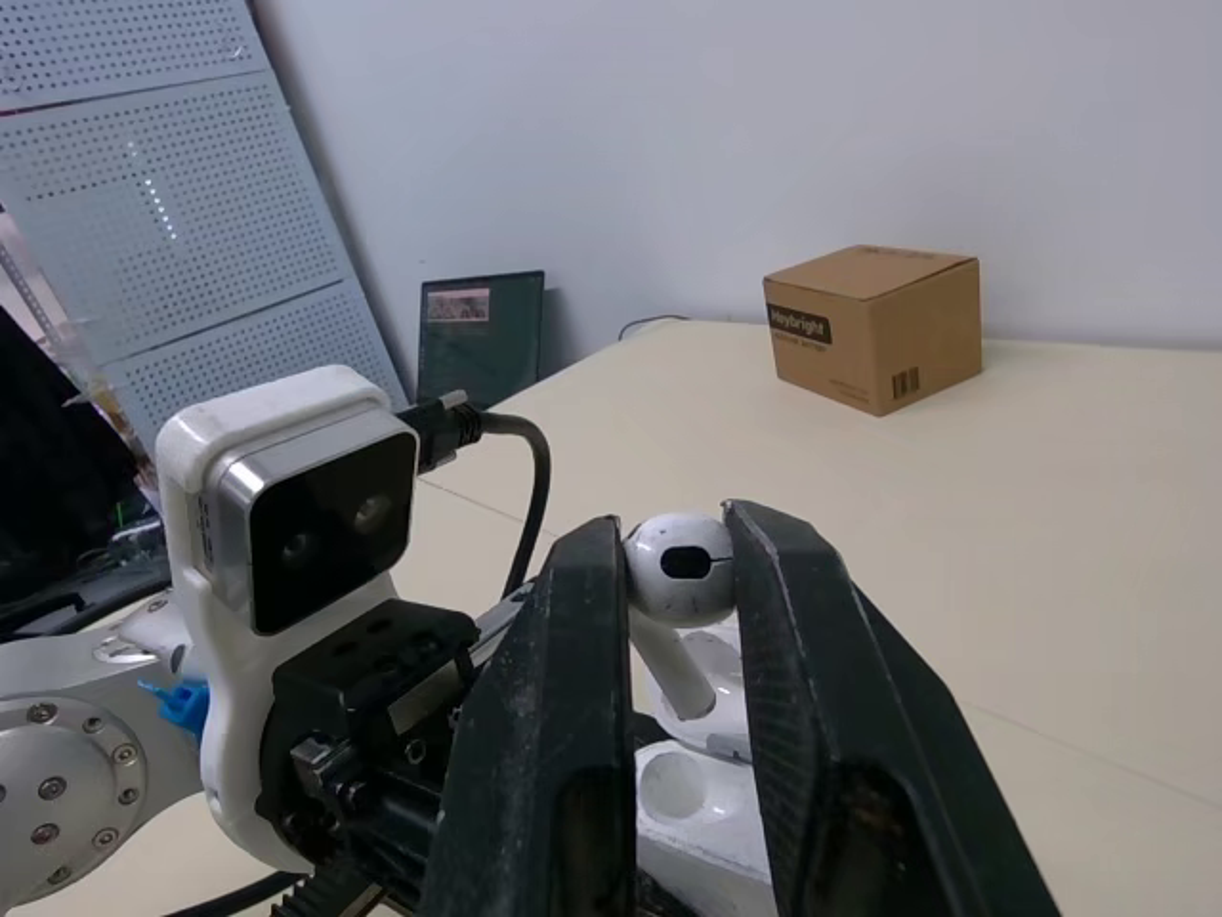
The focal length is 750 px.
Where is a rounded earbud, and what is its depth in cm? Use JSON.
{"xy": [680, 553], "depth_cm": 9.5}
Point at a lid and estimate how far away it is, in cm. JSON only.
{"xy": [863, 272], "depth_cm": 59.4}
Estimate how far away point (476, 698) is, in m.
0.07
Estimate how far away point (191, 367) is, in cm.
119.8
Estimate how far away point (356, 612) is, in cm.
17.3
